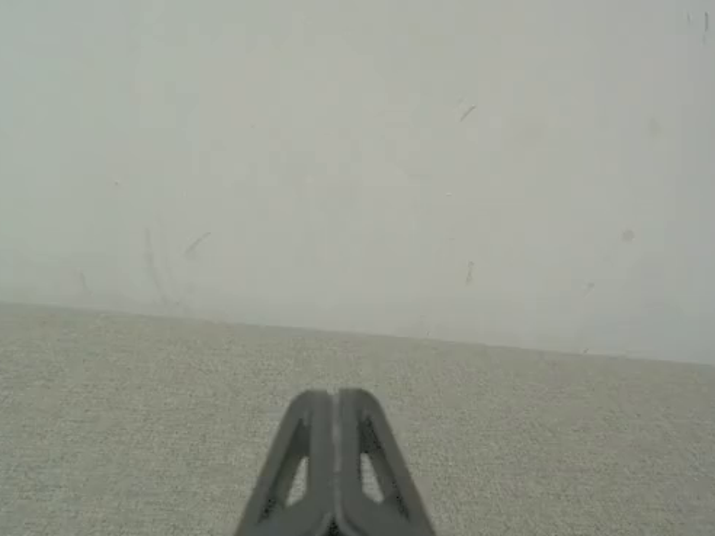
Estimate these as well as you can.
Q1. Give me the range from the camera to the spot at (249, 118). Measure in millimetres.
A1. about 540 millimetres

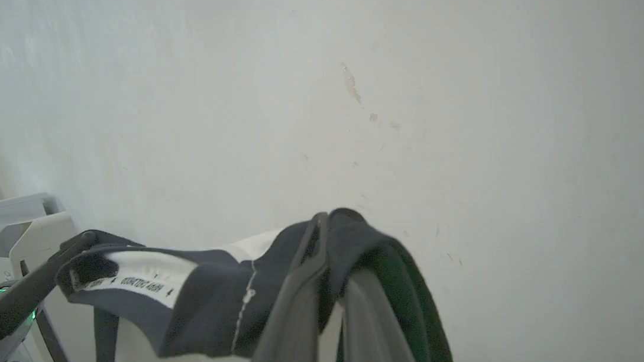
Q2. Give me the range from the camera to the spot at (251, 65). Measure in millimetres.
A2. about 694 millimetres

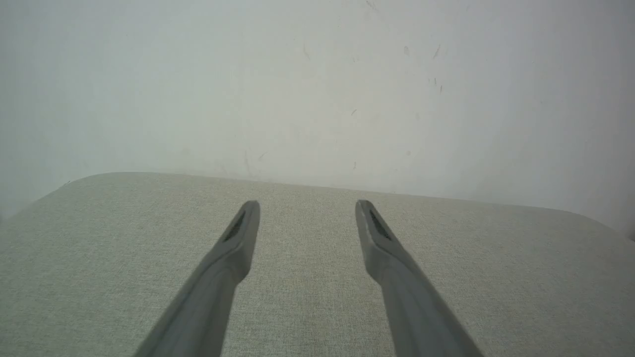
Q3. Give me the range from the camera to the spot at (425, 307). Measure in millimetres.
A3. about 62 millimetres

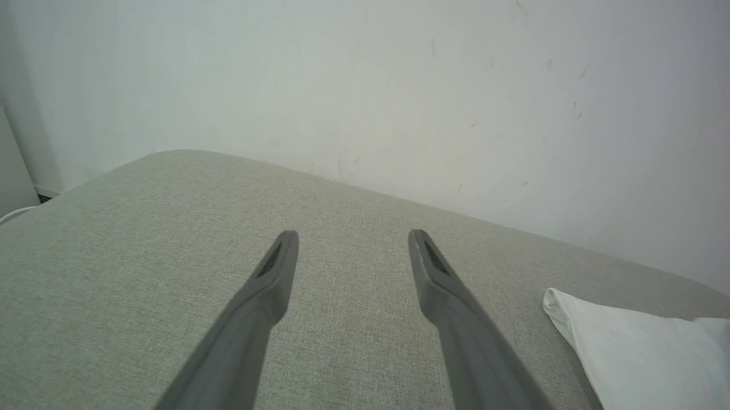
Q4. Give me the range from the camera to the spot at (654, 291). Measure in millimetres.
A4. about 360 millimetres

